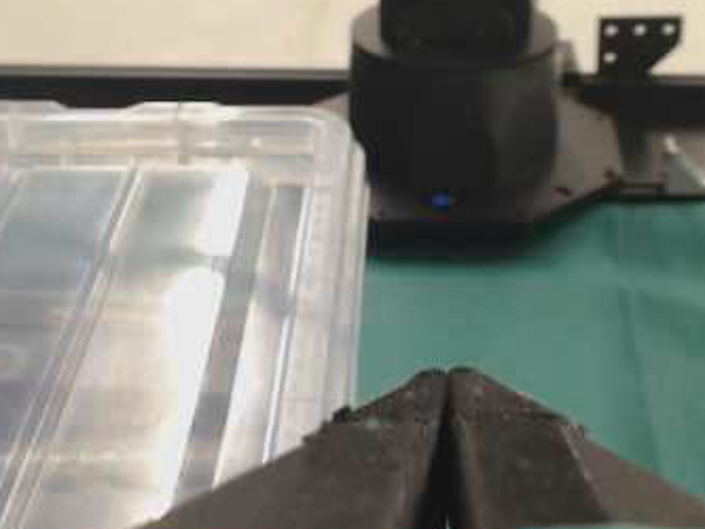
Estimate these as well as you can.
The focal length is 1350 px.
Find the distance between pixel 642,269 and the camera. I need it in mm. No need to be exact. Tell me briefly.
Close to 741 millimetres.

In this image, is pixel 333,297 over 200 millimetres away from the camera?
Yes

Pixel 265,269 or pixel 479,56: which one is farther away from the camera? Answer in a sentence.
Pixel 479,56 is the farther one.

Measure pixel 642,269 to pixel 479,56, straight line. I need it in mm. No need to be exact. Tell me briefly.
Somewhere around 151 millimetres.

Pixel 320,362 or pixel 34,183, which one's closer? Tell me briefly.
pixel 320,362

